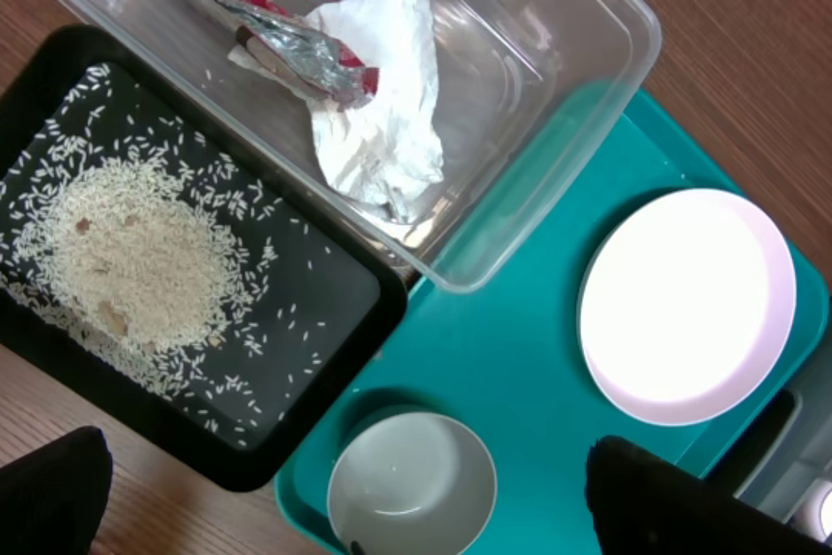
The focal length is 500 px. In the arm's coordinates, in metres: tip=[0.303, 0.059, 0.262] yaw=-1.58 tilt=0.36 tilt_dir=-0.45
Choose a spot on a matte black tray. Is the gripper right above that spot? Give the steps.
Matte black tray: pixel (321, 287)
Where the gripper would land: (290, 277)
Error right in the image ~ 0.022 m
Error up in the image ~ -0.008 m
Image right, in the arm's axes = (cos(yaw), sin(yaw)) = (cos(-1.58), sin(-1.58)) = (-0.009, -1.000)
Image up, in the arm's axes = (-sin(yaw), cos(yaw)) = (1.000, -0.009)
Move = error right * image right + error up * image up = 0.022 * (-0.009, -1.000) + (-0.008) * (1.000, -0.009) = (-0.008, -0.022) m
New position = tip + move = (0.303, 0.059) + (-0.008, -0.022) = (0.295, 0.037) m
Distance to move = sqrt((-0.008)**2 + (-0.022)**2) = 0.023 m
Lined up (within 0.02 m)? 0.023 >= 0.02, so no
